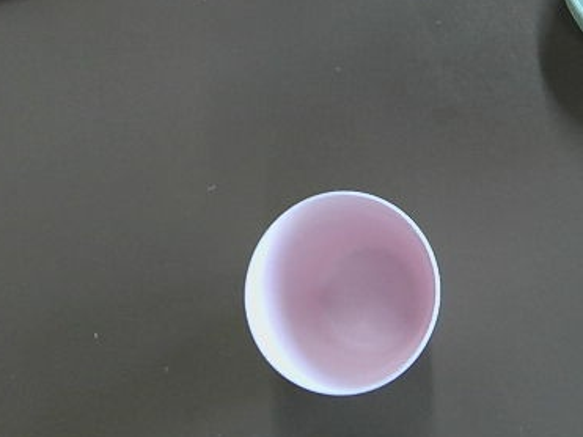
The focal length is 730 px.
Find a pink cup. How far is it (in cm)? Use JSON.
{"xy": [343, 290], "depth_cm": 35.7}
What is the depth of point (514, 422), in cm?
33.7
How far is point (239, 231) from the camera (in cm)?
37.3
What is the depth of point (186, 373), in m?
0.360
